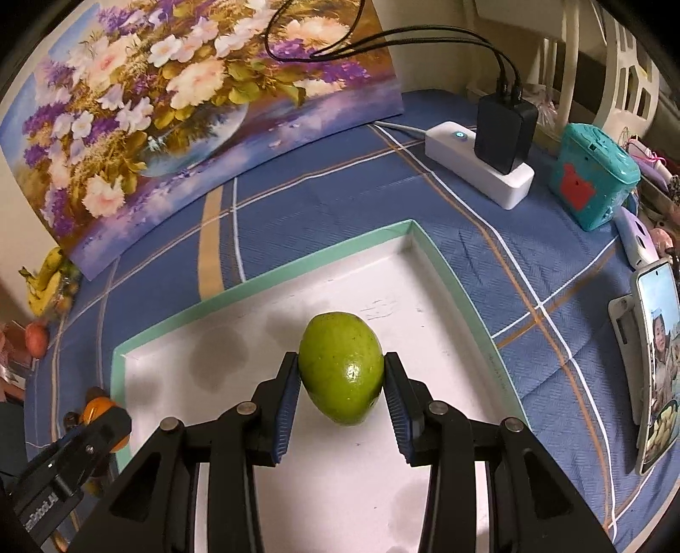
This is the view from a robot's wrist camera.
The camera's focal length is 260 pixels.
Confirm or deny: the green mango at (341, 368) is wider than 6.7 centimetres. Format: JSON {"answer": false}
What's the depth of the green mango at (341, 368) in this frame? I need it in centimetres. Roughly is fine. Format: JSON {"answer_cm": 10}
